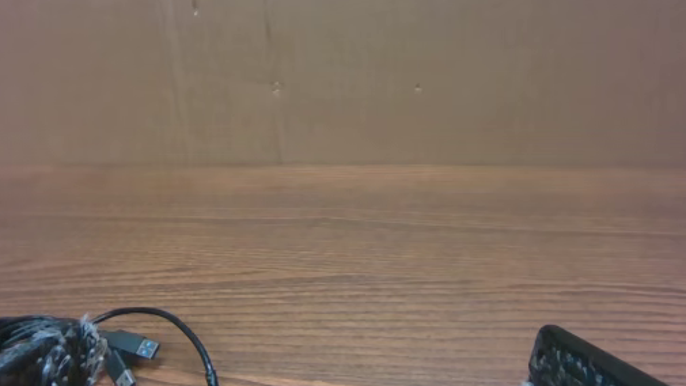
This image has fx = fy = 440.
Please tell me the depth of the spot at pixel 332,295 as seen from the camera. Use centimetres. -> The camera is 39 cm from the spot at pixel 332,295.
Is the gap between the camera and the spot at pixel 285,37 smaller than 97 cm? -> Yep
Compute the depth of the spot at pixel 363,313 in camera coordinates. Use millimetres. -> Close to 368 mm.
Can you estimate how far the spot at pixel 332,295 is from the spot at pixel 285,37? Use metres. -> Around 0.36 m.
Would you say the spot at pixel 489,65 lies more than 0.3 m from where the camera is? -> Yep
